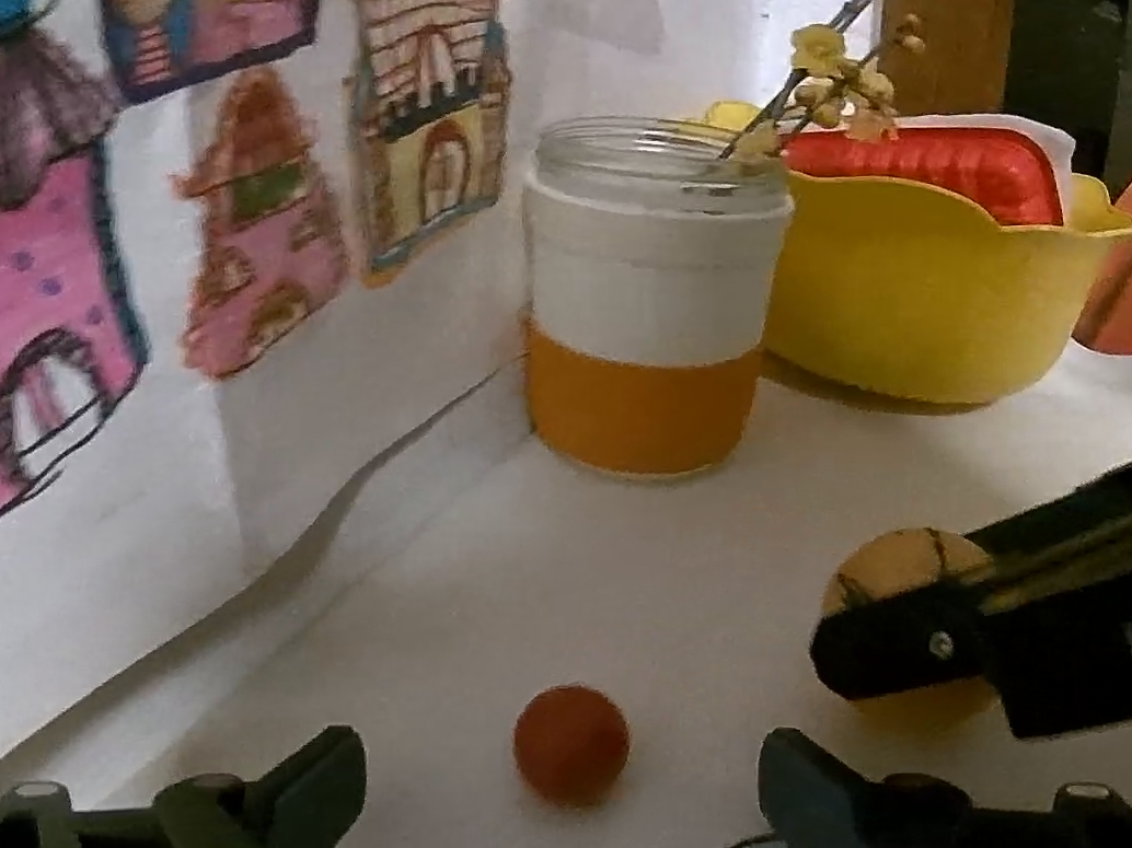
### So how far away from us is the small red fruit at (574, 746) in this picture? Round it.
16 centimetres

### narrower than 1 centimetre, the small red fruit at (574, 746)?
Nope

